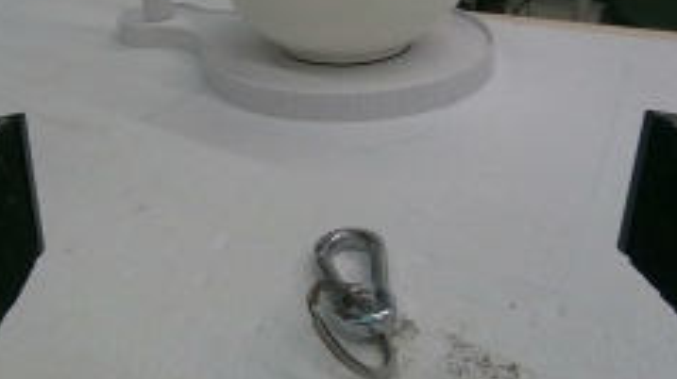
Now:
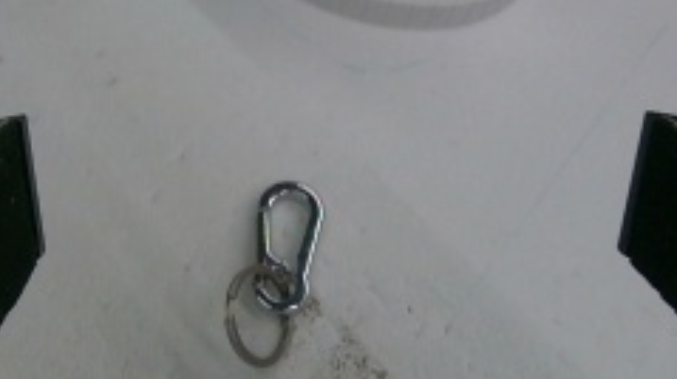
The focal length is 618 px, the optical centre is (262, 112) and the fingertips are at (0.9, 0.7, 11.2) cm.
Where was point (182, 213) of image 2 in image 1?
[240, 283]
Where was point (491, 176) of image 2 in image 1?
[536, 189]
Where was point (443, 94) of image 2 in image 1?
[458, 147]
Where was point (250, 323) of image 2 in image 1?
[348, 347]
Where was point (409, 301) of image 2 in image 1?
[507, 298]
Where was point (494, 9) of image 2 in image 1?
[474, 86]
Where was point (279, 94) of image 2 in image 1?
[304, 181]
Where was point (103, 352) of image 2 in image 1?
out of view
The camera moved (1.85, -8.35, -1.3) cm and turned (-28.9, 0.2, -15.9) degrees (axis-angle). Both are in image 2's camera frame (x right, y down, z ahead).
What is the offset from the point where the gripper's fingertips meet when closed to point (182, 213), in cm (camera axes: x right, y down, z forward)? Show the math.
Match in image 1: (240, 283)
Lens distortion: small
Without the rotation = (240, 283) rotated by (28.9, -0.2, 15.9) degrees = (236, -45)
Disparity in y = -45 - 213 = -258 px
Pixels from centre = -45 - 112 = -157 px
Depth = (focal length × move down - pixels from centre × move ahead) / disparity = (618 × (-8.35) - (-157) × (-1.3)) / (-258) = (-5160.3 - 204.1) / (-258) = -5364.4 / (-258) = 20.8 cm
Right of the camera = (x - centre x) × depth / focal length = (182 - 262) × 20.8 / 618 = -2.7 cm
Down from the camera = (y - centre y) × depth / focal length = (213 - 112) × 20.8 / 618 = 3.4 cm
Offset = (right, down, depth) - fingertips = (-2.7, 3.4, 20.8) - (0.9, 0.7, 11.2) = (-3.6, 2.7, 9.6) cm
Between the fingers? no
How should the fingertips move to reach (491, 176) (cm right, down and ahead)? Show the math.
Match in image 1: (536, 189)
Lens distortion: small
Without the rotation = (536, 189) rotated by (28.9, -0.2, 15.9) degrees = (555, -52)
Disparity in y = -52 - 176 = -228 px
Pixels from centre = -52 - 112 = -164 px
Depth = (focal length × move down - pixels from centre × move ahead) / disparity = (618 × (-8.35) - (-164) × (-1.3)) / (-228) = (-5160.3 - 213.2) / (-228) = -5373.5 / (-228) = 23.6 cm
Right of the camera = (x - centre x) × depth / focal length = (491 - 262) × 23.6 / 618 = 8.7 cm
Down from the camera = (y - centre y) × depth / focal length = (176 - 112) × 23.6 / 618 = 2.4 cm
Offset = (right, down, depth) - fingertips = (8.7, 2.4, 23.6) - (0.9, 0.7, 11.2) = (7.8, 1.7, 12.4) cm
Between the fingers? no
